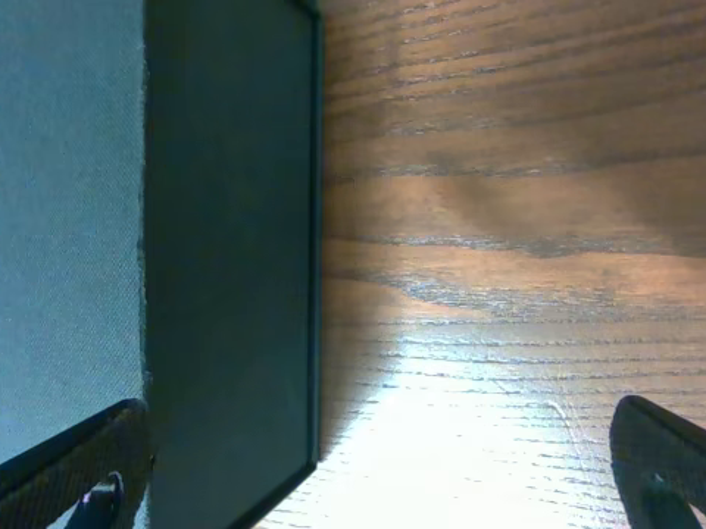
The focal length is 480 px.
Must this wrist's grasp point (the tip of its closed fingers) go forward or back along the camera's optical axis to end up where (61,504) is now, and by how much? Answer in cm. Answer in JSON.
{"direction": "back", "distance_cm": 2.1}

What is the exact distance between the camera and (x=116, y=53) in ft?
0.378

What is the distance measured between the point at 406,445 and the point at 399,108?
0.124m

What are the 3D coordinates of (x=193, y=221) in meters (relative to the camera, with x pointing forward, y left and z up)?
(0.129, 0.042, 0.012)

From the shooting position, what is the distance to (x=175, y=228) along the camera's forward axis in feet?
0.405

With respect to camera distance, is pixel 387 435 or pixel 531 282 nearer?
pixel 531 282

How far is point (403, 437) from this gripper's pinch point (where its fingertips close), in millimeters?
89

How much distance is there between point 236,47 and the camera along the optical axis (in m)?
0.141

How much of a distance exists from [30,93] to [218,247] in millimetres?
63

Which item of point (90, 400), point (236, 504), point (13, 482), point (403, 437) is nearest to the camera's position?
point (13, 482)

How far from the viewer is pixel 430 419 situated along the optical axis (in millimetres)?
172

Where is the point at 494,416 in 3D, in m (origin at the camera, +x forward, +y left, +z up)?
(0.161, -0.049, -0.052)

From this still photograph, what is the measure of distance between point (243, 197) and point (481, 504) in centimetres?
13.2

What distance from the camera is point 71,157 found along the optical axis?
4.89 inches

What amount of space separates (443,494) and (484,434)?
2.9cm

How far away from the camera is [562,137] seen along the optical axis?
0.147 m

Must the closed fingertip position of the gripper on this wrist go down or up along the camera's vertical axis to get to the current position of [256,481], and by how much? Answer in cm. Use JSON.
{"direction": "down", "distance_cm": 3.7}

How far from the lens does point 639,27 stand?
0.136 m

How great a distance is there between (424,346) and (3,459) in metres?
0.135

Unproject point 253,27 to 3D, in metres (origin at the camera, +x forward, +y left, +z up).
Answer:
(0.148, 0.031, 0.074)

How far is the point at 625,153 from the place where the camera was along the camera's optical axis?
0.456ft

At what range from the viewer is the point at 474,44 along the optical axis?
0.515ft

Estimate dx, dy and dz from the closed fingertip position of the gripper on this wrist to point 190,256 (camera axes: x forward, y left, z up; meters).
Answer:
(0.033, 0.047, 0.037)

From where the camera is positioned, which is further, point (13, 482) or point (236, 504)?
point (236, 504)

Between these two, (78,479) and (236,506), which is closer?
(78,479)

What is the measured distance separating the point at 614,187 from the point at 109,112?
141 millimetres

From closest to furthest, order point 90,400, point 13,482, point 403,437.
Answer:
point 13,482 < point 90,400 < point 403,437
